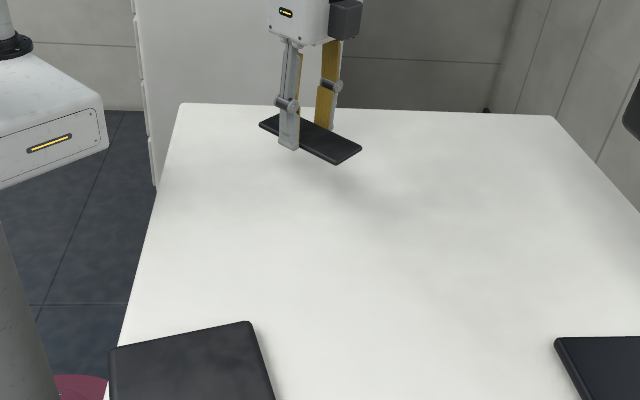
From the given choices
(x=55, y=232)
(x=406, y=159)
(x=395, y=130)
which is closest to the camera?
(x=406, y=159)

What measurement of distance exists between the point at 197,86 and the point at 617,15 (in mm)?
1286

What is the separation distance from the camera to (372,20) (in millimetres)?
2293

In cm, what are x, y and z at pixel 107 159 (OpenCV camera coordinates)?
(-82.8, -15.8, 212.1)

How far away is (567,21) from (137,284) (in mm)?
1867

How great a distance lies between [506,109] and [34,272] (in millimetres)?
1943

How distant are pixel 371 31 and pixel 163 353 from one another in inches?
80.27

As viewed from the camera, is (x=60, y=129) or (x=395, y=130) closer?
(x=60, y=129)

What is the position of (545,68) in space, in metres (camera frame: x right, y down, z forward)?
(0.862, -0.502, 2.080)

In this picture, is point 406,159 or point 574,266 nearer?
point 574,266

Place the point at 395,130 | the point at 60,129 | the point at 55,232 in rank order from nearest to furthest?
the point at 60,129 → the point at 395,130 → the point at 55,232

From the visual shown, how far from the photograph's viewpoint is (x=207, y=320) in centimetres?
56.9

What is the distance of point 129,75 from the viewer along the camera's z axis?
92.33 inches

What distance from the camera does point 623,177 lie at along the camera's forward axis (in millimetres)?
1631

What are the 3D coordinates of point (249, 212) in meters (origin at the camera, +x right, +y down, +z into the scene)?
(-0.093, 0.017, 0.721)

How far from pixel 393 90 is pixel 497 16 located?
1.756 feet

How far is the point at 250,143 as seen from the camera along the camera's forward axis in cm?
86.2

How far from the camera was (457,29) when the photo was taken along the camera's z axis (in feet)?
7.707

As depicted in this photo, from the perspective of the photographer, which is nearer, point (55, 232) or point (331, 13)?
point (331, 13)

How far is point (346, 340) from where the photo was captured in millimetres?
563

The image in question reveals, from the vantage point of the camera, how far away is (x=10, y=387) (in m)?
0.847

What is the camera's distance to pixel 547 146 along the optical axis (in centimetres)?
93.5

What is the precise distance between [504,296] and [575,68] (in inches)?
60.15
